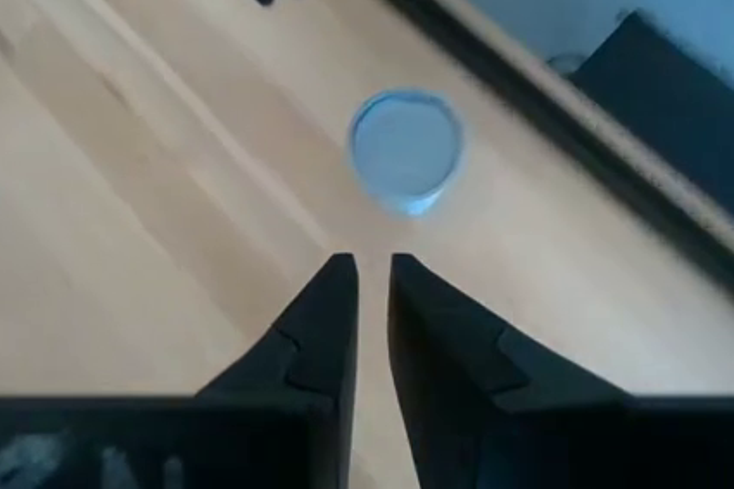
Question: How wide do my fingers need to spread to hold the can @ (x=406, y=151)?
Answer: 6.5cm.

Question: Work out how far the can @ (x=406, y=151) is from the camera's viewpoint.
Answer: 31.5cm.

